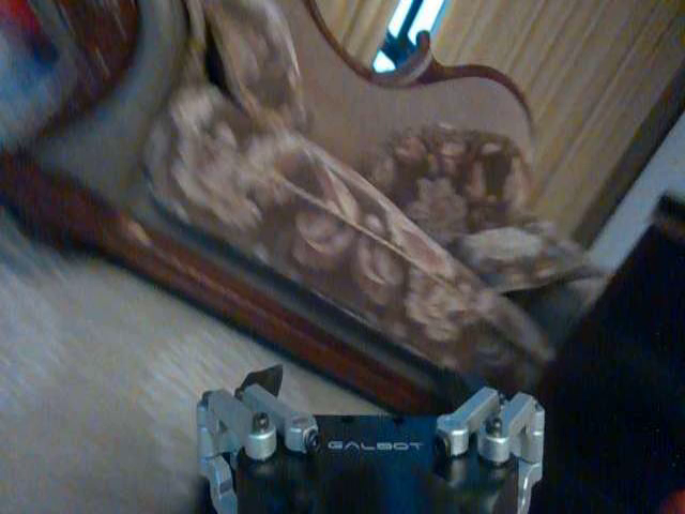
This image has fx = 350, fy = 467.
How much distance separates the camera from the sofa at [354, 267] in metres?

Somewhere near 0.88 m.

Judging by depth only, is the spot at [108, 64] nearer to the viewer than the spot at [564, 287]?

Yes.

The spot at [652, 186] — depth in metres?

2.36 m, roughly.

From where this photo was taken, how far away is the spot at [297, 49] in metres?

About 1.51 m from the camera.

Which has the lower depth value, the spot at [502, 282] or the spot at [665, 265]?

The spot at [665, 265], it seems.

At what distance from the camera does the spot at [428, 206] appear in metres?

Maybe 1.52 m.

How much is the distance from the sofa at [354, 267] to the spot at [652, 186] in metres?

The distance is about 2.57 m.

